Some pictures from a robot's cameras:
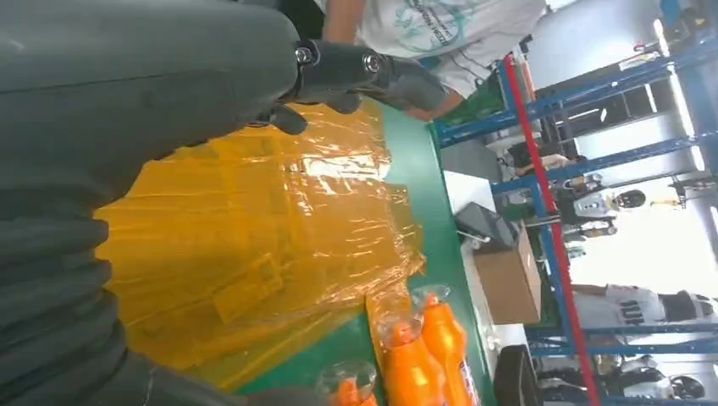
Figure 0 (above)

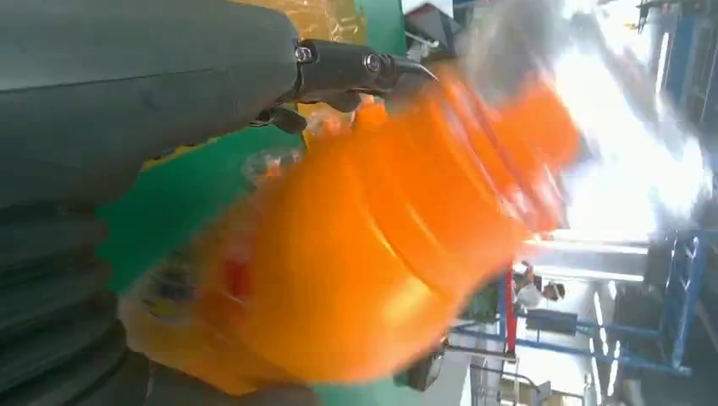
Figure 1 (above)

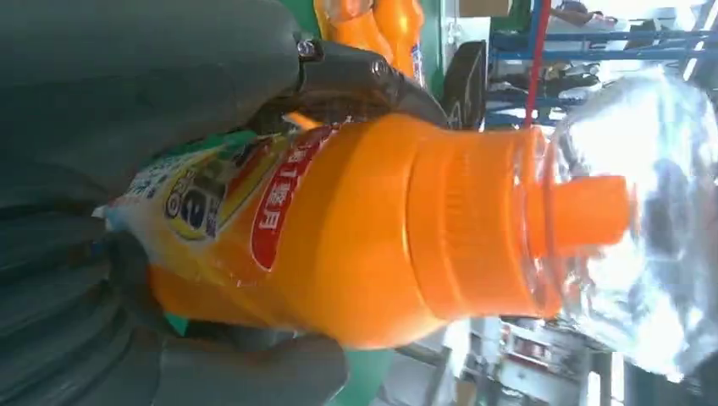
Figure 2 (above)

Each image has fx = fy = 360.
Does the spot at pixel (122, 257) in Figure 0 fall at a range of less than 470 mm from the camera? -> yep
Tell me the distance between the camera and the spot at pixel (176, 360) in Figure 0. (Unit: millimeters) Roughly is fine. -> About 247 mm from the camera.
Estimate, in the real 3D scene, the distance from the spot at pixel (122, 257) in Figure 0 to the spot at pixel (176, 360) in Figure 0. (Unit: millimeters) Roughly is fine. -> Estimated: 79 mm.
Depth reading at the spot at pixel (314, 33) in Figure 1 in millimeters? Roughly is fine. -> About 465 mm from the camera.
